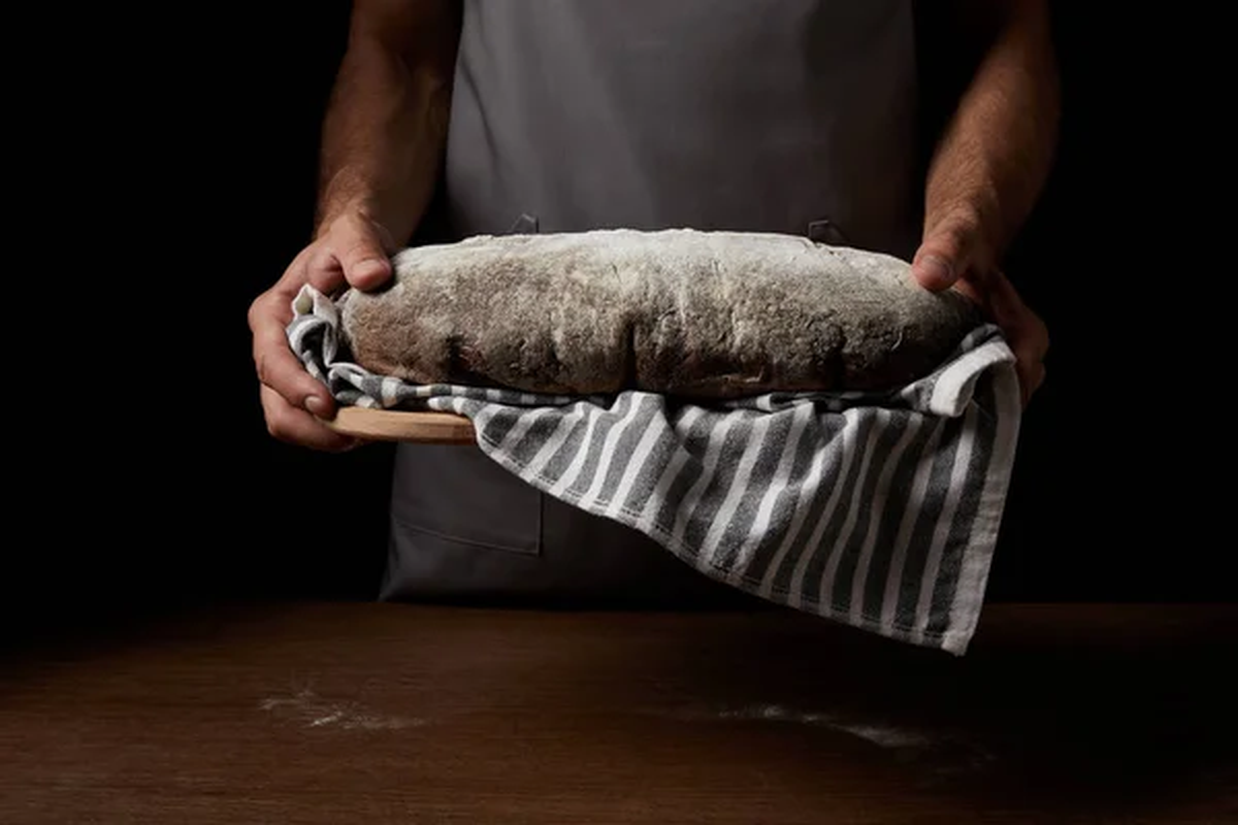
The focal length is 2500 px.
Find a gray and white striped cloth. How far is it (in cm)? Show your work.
Pixel: (764, 479)
Edges: (306, 368), (999, 522)
Size in pixels = sqrt((999 - 306)**2 + (522 - 368)**2) = 710 px
Real size ~ 38.7 cm
Distance = focal length * real size / size in pixels = 2500 * 38.7 / 710 = 136.3 cm
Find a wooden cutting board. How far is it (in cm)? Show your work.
Pixel: (403, 425)
Edges: (322, 419), (475, 434)
Size in pixels = sqrt((475 - 322)**2 + (434 - 419)**2) = 154 px
Real size ~ 8.3 cm
Distance = focal length * real size / size in pixels = 2500 * 8.3 / 154 = 134.7 cm
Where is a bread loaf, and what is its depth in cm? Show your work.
Pixel: (655, 316)
Edges: (339, 304), (976, 316)
Size in pixels = sqrt((976 - 339)**2 + (316 - 304)**2) = 637 px
Real size ~ 34.9 cm
Distance = focal length * real size / size in pixels = 2500 * 34.9 / 637 = 137.0 cm
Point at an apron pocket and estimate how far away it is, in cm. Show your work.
Pixel: (465, 500)
Edges: (395, 473), (539, 529)
Size in pixels = sqrt((539 - 395)**2 + (529 - 473)**2) = 155 px
Real size ~ 10.9 cm
Distance = focal length * real size / size in pixels = 2500 * 10.9 / 155 = 175.8 cm
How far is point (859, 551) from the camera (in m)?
1.38
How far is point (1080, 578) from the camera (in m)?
2.07
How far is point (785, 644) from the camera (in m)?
1.64
